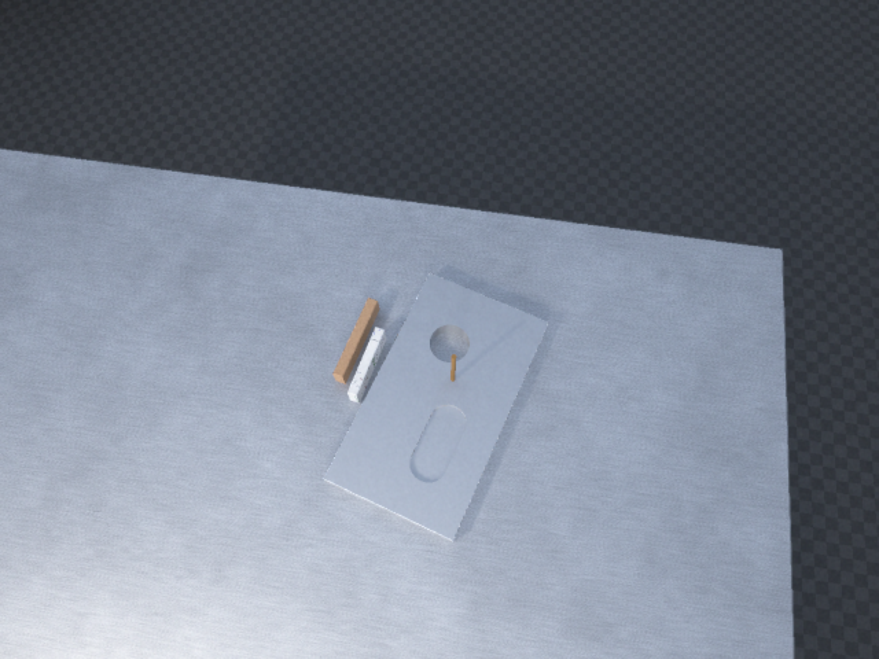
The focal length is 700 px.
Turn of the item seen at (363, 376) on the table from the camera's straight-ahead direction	21 deg
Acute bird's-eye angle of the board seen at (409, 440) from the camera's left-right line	65 deg
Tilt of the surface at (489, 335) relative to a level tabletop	0 deg
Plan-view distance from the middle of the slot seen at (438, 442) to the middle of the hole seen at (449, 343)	89 mm
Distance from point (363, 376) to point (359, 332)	42 mm
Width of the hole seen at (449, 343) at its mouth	35 mm
